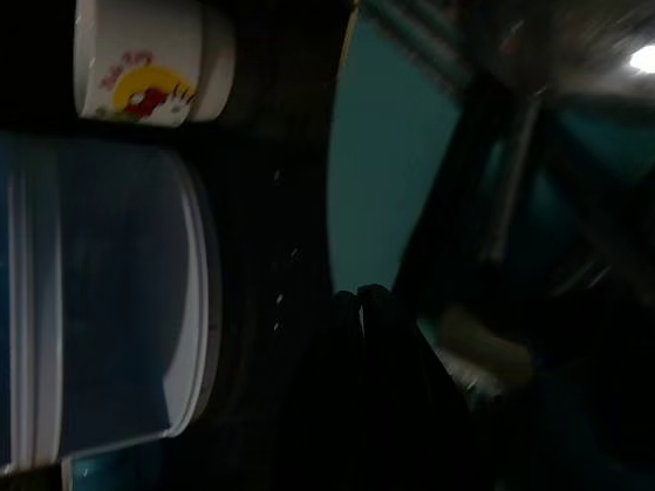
Point [165, 397] vs point [59, 430]: is the first one nearer the camera?
no
Calculate the distance from point [559, 147] to point [240, 208].
23.1 cm
Is distance camera to point [391, 93] smaller than 5 cm?
no
Of point [240, 208] and point [32, 343], which is a longer way from the camera?
point [240, 208]
Depth estimate for point [559, 147], please.
8.7 cm
What distance separates point [615, 43] from the camera?
7.4 cm
Now find how far point [165, 397] is from point [615, 43].
34.3 cm
